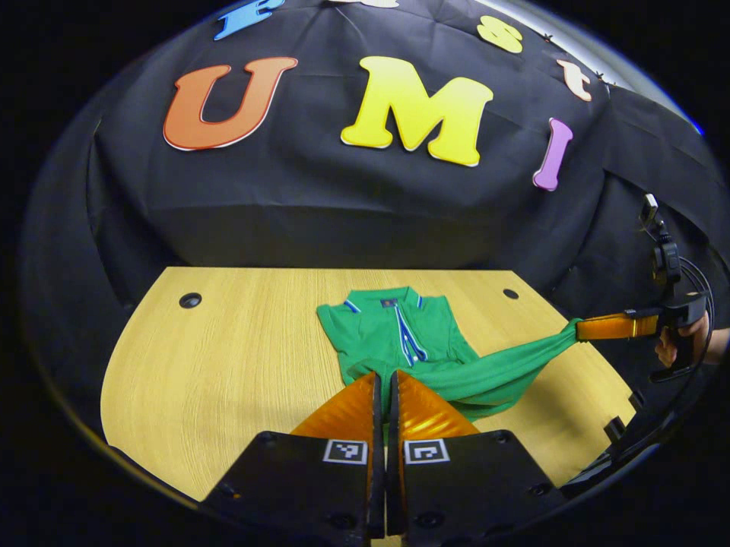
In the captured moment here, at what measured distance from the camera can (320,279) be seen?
1.789 feet

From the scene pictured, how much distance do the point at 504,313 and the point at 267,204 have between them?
0.608m

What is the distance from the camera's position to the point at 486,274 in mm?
684

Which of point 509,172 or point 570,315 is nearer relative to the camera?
point 509,172

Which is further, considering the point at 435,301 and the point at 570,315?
the point at 570,315

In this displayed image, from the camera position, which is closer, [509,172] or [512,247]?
[509,172]

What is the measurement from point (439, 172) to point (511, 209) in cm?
26.4

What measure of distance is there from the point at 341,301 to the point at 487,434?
0.438 m

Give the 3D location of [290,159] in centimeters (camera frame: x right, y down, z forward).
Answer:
(-15.5, -26.1, 42.7)

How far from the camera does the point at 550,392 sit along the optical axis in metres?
0.295

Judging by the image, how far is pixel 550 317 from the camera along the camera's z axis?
20.05 inches

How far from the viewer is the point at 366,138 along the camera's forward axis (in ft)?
1.403

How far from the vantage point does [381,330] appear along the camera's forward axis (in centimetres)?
40.7

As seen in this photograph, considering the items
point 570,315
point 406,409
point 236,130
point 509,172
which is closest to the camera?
point 406,409

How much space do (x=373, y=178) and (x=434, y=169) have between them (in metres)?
0.143

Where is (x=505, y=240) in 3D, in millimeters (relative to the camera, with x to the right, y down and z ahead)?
(424, -118, 646)

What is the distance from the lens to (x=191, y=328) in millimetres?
347

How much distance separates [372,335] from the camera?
39.3cm

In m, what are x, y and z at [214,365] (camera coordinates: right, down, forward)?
(-0.238, 0.156, 0.298)

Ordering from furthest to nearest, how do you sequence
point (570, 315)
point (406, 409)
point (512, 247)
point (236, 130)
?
point (570, 315) > point (512, 247) > point (236, 130) > point (406, 409)

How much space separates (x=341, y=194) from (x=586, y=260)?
93.8cm

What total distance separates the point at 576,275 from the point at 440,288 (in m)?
0.676

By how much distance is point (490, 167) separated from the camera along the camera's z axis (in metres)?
0.503
